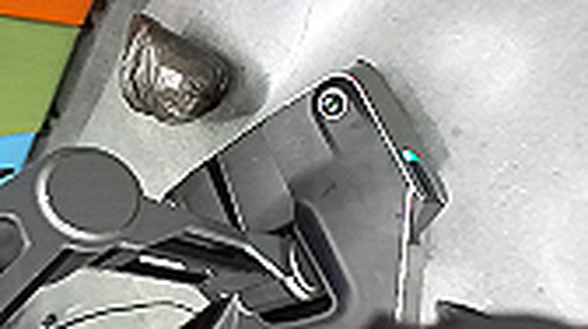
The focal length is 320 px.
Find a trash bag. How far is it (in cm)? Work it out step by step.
Pixel: (173, 75)
Edges: (125, 54), (214, 103)
Size in pixels = sqrt((214 - 125)**2 + (103 - 54)**2) = 102 px
Real size ~ 28.1 cm
Depth = focal length * real size / size in pixels = 320 * 28.1 / 102 = 88.2 cm
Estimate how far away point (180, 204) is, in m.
0.820
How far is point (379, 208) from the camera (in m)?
0.552
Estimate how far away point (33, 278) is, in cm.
29.9
